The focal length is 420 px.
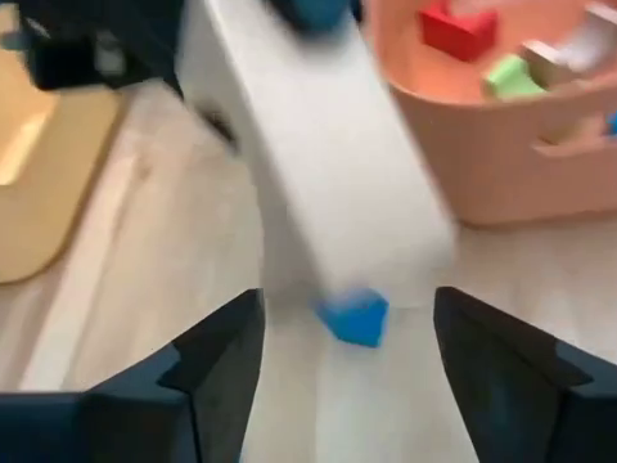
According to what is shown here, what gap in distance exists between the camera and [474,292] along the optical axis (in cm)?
24.1

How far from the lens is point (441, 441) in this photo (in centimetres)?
20.6

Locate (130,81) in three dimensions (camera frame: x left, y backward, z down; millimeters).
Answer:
(74, -172, -62)

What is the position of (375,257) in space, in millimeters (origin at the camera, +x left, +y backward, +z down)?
(-12, -72, 5)

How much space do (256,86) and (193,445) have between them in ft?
0.185

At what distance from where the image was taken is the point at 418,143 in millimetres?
198

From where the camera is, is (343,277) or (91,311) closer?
(343,277)

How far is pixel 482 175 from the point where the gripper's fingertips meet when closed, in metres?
0.125

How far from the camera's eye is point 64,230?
1.228 feet

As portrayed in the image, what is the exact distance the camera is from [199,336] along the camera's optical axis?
0.249 feet

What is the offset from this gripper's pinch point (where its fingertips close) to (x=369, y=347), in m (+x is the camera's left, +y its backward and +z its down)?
(-0.025, -0.134, 0.050)

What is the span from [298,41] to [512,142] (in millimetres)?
136

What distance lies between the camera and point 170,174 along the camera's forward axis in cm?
39.2

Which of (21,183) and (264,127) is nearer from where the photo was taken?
(264,127)

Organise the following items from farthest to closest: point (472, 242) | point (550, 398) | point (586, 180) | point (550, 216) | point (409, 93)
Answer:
point (472, 242) > point (550, 216) > point (586, 180) > point (409, 93) > point (550, 398)

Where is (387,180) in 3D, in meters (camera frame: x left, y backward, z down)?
(-0.014, -0.073, -0.009)

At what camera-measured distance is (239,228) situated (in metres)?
0.328

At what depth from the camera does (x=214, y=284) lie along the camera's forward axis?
305 mm

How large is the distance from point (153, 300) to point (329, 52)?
28.5 cm

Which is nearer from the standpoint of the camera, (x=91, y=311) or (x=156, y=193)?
(x=91, y=311)

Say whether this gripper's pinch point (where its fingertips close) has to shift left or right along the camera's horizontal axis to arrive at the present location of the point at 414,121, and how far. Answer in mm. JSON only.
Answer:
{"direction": "right", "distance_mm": 37}

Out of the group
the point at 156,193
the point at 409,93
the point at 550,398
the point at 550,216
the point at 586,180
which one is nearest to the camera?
the point at 550,398

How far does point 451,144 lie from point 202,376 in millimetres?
158

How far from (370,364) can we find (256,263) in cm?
11.3

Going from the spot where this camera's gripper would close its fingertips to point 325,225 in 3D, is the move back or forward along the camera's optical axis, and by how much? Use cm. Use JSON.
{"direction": "back", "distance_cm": 4.0}

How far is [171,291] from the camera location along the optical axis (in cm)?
31.5

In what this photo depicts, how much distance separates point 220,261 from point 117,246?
0.365 feet
